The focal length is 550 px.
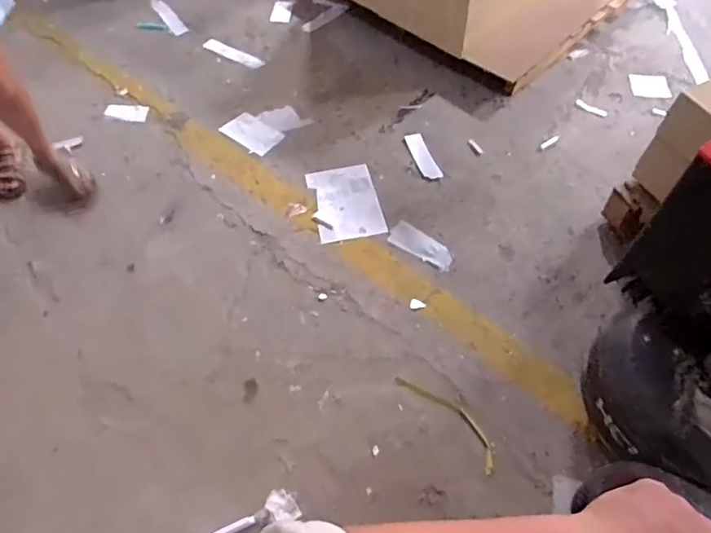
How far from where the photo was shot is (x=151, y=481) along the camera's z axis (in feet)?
4.264

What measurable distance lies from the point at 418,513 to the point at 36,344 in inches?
42.59

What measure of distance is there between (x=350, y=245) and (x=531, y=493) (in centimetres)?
83.8

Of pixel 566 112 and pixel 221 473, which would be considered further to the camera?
pixel 566 112

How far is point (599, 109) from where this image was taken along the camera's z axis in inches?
78.98

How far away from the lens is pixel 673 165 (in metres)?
1.414

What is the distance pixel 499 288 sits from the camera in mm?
1599

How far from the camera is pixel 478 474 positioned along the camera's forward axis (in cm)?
131.4

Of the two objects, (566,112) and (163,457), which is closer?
(163,457)

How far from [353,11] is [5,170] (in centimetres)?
141.8

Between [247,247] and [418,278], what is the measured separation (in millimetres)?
519

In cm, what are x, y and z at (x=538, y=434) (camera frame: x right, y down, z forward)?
(44.7, 41.1, 134.7)

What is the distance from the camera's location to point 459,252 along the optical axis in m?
1.651

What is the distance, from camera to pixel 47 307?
5.100 feet

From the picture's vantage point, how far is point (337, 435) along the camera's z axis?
136.7 cm

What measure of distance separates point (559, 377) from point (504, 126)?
952 millimetres

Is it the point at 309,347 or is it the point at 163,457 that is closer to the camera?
the point at 163,457

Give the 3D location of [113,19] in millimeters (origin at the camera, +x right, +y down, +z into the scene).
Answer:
(-985, -1008, 2250)

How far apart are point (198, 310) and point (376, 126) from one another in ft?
2.944

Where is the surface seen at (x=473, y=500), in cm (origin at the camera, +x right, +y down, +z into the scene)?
(27.3, 54.4, 128.2)

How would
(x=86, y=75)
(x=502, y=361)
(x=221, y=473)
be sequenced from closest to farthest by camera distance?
(x=221, y=473) < (x=502, y=361) < (x=86, y=75)

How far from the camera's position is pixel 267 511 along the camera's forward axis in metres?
1.264

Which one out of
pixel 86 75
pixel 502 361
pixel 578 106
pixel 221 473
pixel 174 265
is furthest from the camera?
pixel 86 75
